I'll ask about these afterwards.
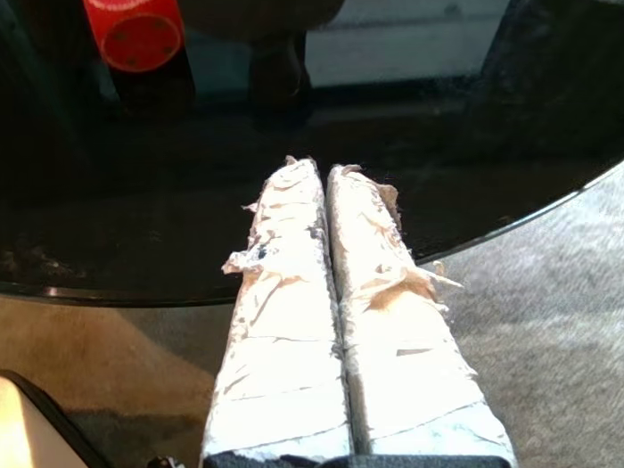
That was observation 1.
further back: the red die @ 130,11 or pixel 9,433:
Pixel 9,433.
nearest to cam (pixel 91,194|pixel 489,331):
Pixel 91,194.
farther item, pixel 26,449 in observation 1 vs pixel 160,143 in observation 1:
Pixel 26,449 in observation 1.
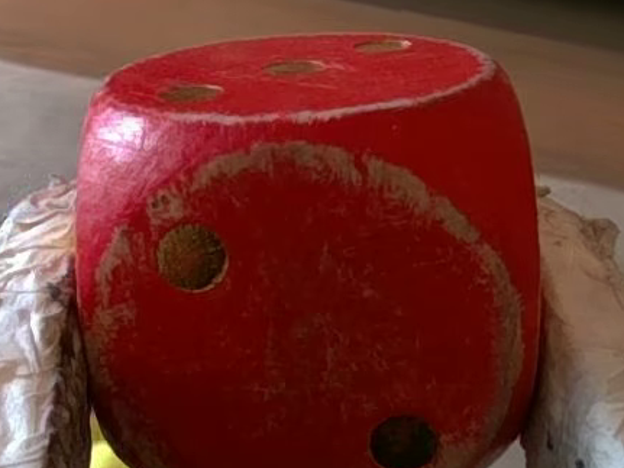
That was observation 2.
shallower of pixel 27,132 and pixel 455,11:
Pixel 27,132.
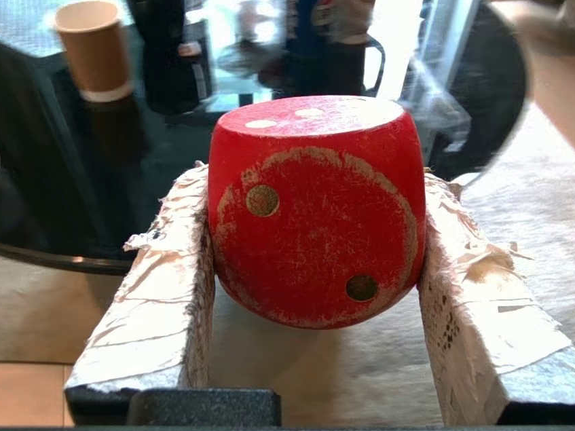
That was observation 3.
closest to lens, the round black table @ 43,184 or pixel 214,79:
The round black table @ 43,184.
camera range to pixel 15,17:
0.631 m.
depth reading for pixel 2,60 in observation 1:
0.326 m.
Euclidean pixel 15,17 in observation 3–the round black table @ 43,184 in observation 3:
0.390 m.
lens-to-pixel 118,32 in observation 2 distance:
1.299 m.
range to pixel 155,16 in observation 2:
1.330 m.
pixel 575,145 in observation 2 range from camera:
1.192 m.
